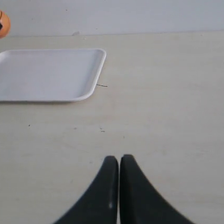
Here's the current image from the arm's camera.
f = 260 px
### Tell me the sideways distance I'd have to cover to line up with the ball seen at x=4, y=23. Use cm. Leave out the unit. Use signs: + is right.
-19.4

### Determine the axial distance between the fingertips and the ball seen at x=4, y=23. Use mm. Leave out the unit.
371

